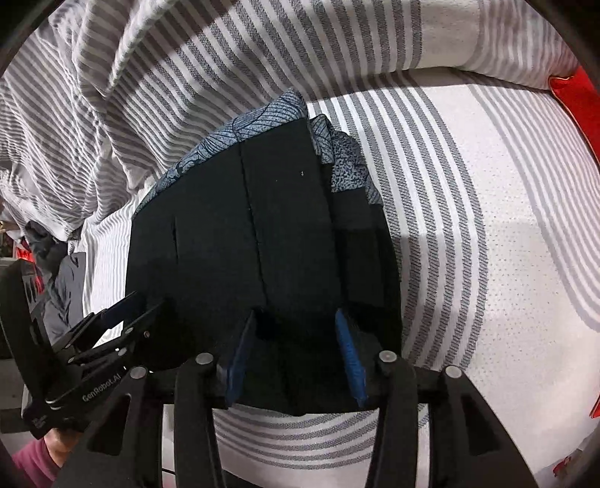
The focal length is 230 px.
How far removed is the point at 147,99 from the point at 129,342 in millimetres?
241

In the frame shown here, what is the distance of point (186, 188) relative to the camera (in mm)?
151

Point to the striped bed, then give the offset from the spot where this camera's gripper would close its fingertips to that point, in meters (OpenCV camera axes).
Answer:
(469, 225), offset (0.125, -0.059, 0.004)

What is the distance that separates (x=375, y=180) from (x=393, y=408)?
0.526 ft

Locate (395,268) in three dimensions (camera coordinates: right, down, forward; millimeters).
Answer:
(57, 7, 125)

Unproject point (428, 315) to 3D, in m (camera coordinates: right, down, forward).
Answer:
(0.091, 0.041, 0.138)

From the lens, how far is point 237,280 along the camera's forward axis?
12.6 centimetres

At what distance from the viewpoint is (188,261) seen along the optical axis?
14.9 centimetres

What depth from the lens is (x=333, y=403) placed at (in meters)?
0.102

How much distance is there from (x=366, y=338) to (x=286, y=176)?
8.6cm

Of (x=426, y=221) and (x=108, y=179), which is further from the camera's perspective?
(x=108, y=179)

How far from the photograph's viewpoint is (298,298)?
11.1 centimetres

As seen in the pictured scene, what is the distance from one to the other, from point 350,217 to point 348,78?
0.165 m

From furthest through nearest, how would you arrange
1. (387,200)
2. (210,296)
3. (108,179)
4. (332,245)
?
(108,179) → (387,200) → (210,296) → (332,245)

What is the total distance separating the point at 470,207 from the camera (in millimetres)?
134

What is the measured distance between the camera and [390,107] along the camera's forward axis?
17.1 cm

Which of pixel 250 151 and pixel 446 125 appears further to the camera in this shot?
pixel 446 125

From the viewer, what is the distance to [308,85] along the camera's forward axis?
183mm
